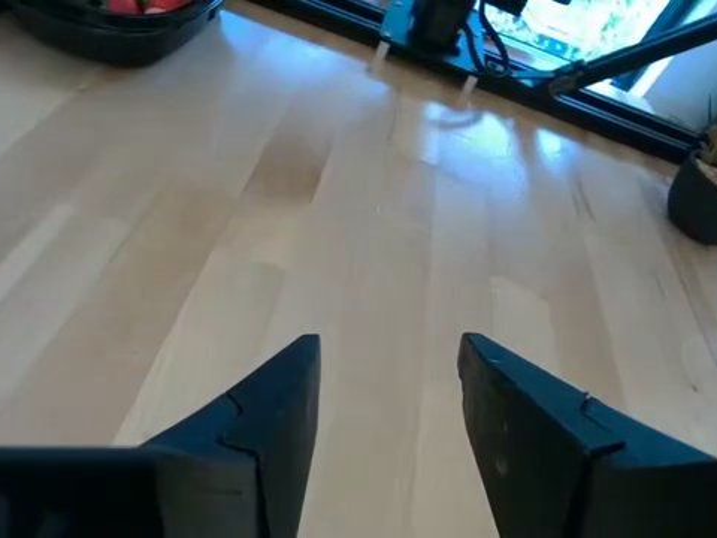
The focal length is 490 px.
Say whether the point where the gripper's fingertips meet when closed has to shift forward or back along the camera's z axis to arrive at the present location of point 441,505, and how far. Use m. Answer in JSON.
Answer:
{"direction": "forward", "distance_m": 0.117}

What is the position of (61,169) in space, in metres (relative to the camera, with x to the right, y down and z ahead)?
(-0.182, -0.061, 0.292)

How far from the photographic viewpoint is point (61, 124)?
1.041 ft

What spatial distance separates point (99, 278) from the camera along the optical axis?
0.25 meters

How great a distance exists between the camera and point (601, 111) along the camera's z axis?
573mm

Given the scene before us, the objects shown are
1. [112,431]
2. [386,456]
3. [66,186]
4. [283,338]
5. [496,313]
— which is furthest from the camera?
[496,313]

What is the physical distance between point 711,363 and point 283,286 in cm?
32.5

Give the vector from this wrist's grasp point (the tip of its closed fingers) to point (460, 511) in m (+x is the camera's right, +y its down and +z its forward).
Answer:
(0.040, 0.094, 0.117)

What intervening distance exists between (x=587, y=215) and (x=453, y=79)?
0.22 meters

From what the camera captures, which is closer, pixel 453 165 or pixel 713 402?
pixel 713 402

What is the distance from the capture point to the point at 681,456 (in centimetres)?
5.7

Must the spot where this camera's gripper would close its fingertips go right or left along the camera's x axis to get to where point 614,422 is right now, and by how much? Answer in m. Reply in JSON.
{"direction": "right", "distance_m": 0.027}

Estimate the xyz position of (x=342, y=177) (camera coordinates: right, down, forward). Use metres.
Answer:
(-0.012, -0.071, 0.373)

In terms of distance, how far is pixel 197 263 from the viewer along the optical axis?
0.28 m

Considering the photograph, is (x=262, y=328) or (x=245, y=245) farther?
(x=245, y=245)

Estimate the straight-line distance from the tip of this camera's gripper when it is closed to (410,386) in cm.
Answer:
16.4

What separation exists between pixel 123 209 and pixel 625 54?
0.52m

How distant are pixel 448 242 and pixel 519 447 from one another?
0.29 m

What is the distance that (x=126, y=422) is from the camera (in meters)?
0.21

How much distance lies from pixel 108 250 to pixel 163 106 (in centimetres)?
14.9

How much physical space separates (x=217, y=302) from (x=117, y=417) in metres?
0.08

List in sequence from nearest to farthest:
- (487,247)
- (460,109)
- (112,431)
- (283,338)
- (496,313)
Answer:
(112,431) < (283,338) < (496,313) < (487,247) < (460,109)

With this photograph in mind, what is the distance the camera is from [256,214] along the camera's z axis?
31.8 centimetres

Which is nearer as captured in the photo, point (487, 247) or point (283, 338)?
point (283, 338)

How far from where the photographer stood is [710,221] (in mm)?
459

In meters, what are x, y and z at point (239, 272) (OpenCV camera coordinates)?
(-0.070, 0.002, 0.282)

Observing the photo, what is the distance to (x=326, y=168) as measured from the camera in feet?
1.23
